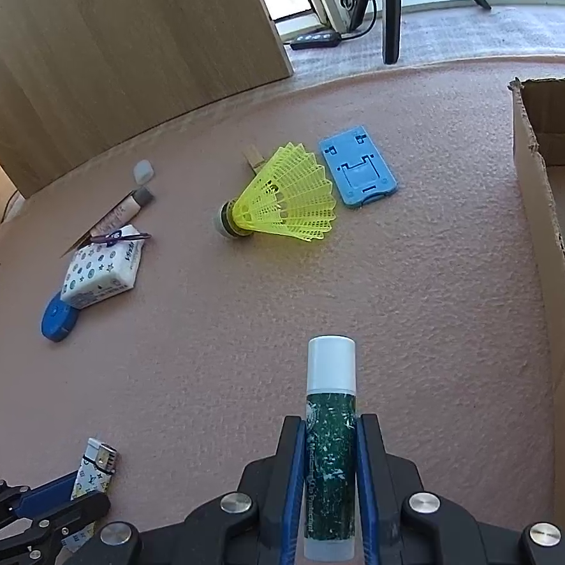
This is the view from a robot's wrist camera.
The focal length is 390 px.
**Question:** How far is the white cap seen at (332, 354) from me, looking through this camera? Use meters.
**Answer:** The white cap seen at (332, 354) sits about 0.126 m away.

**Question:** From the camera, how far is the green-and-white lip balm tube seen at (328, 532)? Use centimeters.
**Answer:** The green-and-white lip balm tube seen at (328, 532) sits about 10.1 cm away.

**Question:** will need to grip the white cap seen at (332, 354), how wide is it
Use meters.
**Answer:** Looks like 0.015 m.

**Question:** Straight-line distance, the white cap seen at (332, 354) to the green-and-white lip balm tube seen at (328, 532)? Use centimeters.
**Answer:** That's roughly 5.5 cm.

